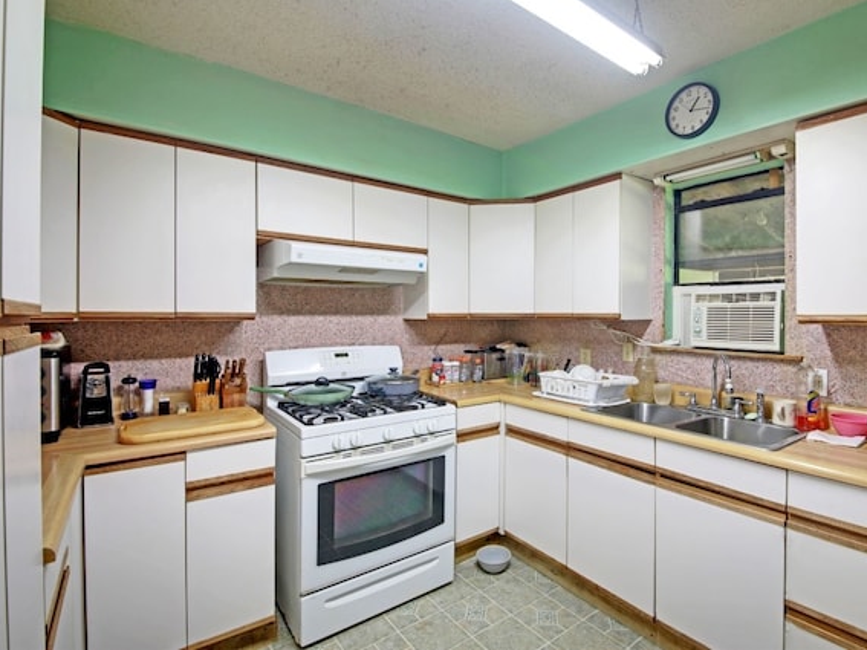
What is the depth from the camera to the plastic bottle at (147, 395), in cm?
217.8
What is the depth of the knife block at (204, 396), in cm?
226.8
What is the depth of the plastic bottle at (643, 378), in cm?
264.8
